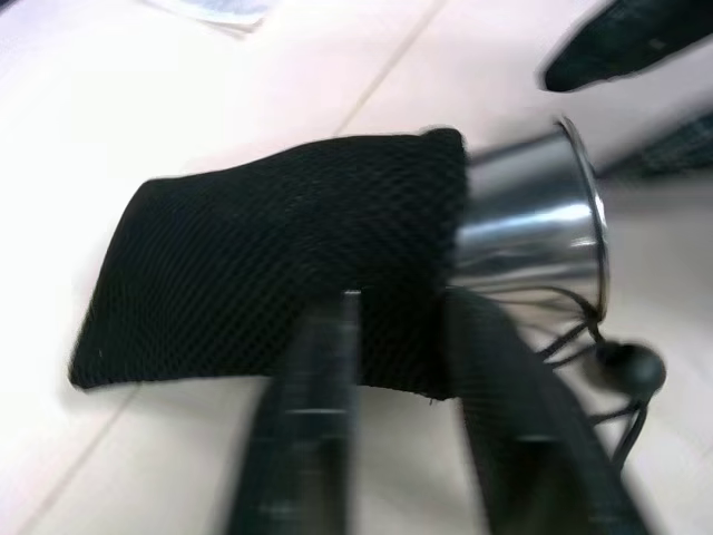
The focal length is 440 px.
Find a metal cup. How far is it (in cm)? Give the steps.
Pixel: (530, 239)
Endpoints: (459, 229), (603, 219)
Apparent size = sqrt((603 - 459)**2 + (229 - 219)**2) = 144 px
True size ~ 3.5 cm
Depth = focal length * true size / apparent size = 440 * 3.5 / 144 = 10.7 cm
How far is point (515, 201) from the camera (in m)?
0.105
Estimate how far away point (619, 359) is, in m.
0.122
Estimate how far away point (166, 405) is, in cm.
15.8
